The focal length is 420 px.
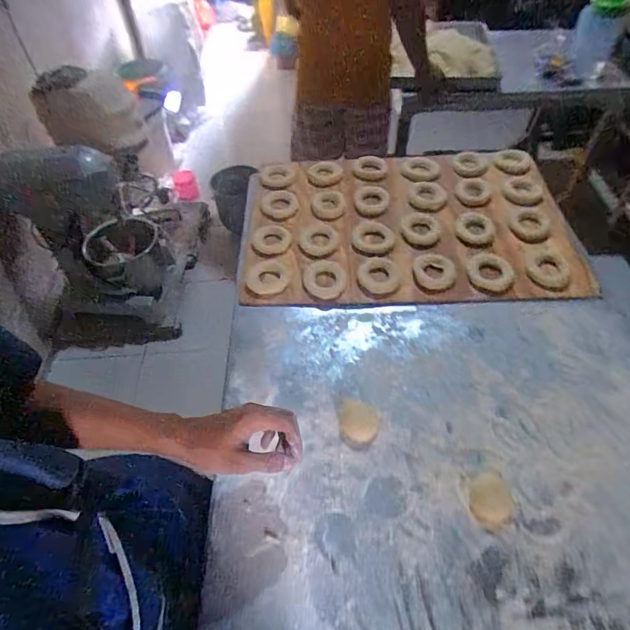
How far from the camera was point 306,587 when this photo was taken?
45.4 centimetres

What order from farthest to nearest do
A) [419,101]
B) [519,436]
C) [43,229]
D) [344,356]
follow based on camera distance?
[43,229], [419,101], [344,356], [519,436]

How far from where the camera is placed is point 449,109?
164.8 centimetres

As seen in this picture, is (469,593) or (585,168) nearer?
(469,593)

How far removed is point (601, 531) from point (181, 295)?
1860 mm

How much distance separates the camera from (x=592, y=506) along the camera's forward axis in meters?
0.497

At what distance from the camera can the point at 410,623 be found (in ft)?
1.413

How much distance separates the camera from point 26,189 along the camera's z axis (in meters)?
1.758

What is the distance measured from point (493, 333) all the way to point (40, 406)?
60.6 centimetres

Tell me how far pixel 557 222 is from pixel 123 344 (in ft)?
5.754

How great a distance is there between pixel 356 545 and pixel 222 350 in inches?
61.35

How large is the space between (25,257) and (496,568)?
2038mm

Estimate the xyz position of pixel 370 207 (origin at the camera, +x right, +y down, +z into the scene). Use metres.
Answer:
(0.114, -0.219, 0.860)

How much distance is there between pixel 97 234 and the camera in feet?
5.931

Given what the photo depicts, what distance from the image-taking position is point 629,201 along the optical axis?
178.9cm

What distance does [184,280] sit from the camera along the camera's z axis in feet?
6.793

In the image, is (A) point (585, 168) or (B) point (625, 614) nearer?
(B) point (625, 614)

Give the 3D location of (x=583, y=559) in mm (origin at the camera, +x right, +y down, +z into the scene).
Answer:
(297, 270, 467)

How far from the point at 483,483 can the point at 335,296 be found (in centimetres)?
35.4

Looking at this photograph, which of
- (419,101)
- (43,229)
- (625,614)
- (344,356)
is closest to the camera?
(625,614)

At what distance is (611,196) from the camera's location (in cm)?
186.5

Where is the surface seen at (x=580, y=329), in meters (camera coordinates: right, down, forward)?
(0.411, 0.022, 0.652)

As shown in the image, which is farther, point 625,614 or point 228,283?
point 228,283
